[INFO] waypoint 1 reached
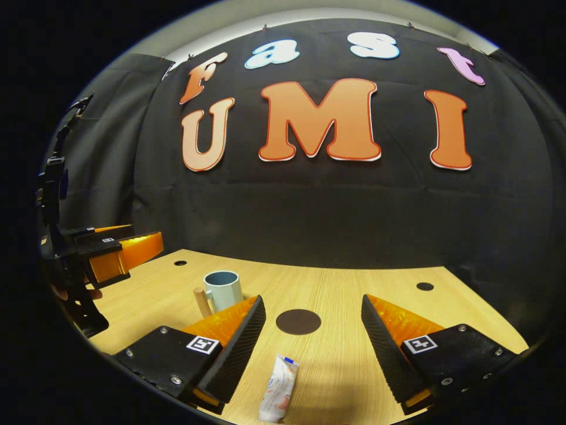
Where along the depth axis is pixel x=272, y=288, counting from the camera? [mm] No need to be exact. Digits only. 474
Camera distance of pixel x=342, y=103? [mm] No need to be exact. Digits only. 436
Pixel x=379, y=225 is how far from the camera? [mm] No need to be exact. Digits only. 496
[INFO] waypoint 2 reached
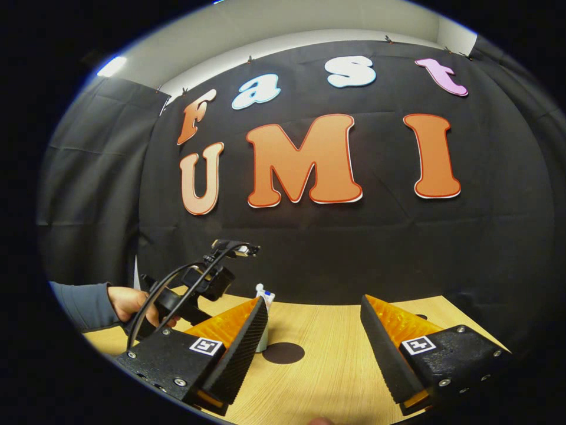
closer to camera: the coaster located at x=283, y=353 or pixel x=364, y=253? coaster located at x=283, y=353
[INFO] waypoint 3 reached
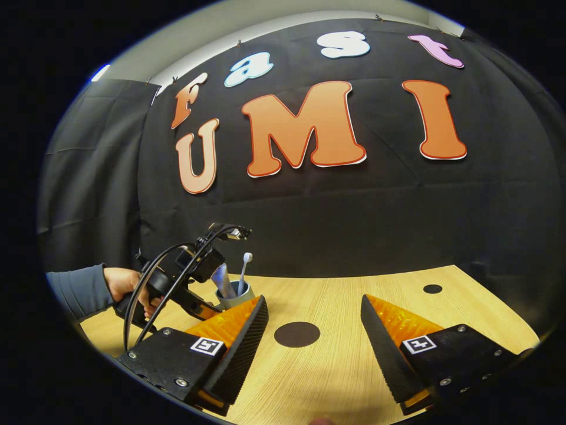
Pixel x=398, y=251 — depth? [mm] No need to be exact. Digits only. 457
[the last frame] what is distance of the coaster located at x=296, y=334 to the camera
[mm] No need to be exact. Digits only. 304
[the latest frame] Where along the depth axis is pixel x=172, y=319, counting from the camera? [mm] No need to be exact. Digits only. 365
